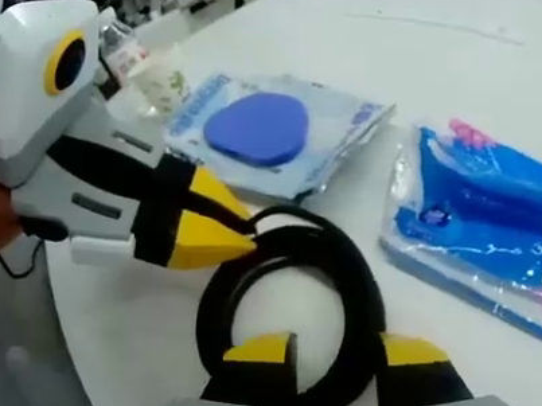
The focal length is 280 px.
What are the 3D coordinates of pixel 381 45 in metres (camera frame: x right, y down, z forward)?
(0.122, -0.192, 0.286)

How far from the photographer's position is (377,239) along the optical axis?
0.148 m

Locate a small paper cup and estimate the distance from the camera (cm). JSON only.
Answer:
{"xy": [167, 82], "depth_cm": 30.0}

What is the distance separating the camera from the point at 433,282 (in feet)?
0.397

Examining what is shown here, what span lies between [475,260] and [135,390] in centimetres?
22.0

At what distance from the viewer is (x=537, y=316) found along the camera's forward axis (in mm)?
82

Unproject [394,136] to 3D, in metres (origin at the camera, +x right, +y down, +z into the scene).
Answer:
(0.088, -0.049, 0.189)

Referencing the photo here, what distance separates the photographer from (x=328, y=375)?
0.358 ft

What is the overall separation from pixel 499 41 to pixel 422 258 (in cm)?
32.8

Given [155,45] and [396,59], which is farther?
[155,45]

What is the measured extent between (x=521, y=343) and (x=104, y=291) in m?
0.291

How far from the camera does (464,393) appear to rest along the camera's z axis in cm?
5.3

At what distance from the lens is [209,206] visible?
153 millimetres

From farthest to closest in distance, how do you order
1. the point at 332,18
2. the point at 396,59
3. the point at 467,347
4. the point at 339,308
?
the point at 332,18
the point at 396,59
the point at 339,308
the point at 467,347

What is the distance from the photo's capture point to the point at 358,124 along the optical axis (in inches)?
7.36

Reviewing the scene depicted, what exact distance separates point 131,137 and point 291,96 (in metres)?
0.149

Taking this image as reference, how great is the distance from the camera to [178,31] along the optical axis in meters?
1.788

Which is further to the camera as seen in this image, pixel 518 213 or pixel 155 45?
pixel 155 45
